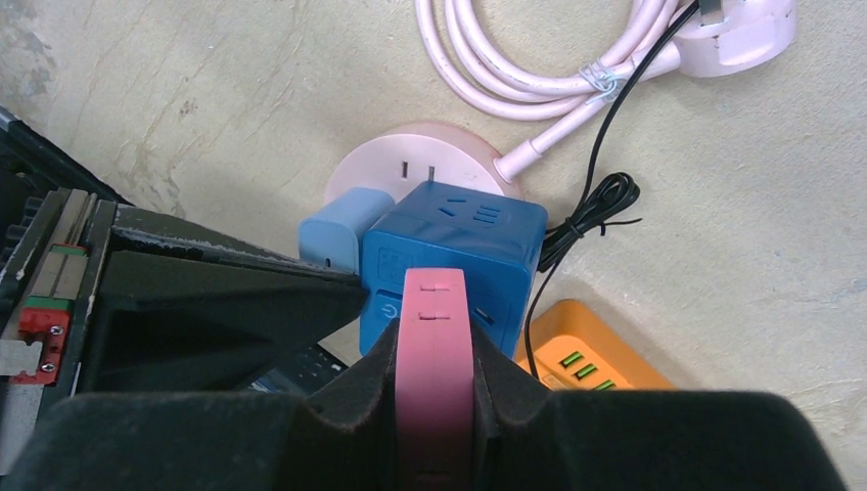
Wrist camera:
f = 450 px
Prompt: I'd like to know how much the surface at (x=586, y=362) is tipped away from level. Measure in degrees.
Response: 2

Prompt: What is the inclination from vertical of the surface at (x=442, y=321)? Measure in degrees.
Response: 4

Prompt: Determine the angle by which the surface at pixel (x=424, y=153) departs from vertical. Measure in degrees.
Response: 87

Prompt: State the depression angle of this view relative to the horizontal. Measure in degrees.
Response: 60

